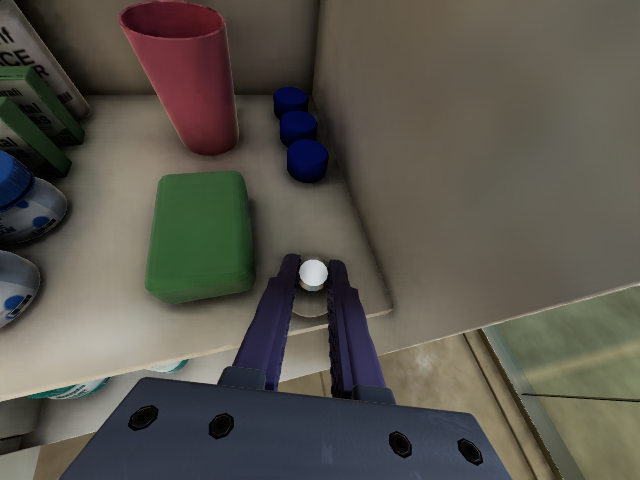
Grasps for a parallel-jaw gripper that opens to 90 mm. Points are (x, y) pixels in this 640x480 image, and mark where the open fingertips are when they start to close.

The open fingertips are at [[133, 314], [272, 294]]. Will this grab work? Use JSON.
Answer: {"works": false, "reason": "off_balance"}

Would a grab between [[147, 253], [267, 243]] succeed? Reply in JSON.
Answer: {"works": true}

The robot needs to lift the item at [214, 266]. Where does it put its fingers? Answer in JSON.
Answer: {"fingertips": [[147, 242], [267, 231]]}

